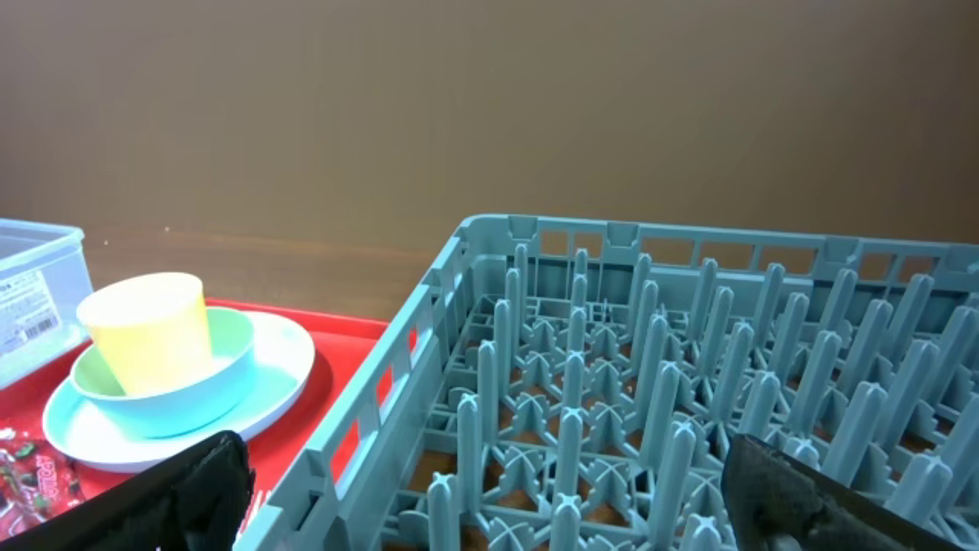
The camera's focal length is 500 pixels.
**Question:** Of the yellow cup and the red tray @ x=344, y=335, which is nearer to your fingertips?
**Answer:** The yellow cup.

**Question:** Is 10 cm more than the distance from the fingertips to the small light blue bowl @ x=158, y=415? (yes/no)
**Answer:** No.

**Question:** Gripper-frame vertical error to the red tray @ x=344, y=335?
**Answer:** 17.7 cm down.

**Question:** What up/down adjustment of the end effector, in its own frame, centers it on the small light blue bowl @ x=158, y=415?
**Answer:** 14.5 cm down.

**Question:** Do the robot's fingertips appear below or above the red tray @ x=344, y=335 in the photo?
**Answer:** Below.

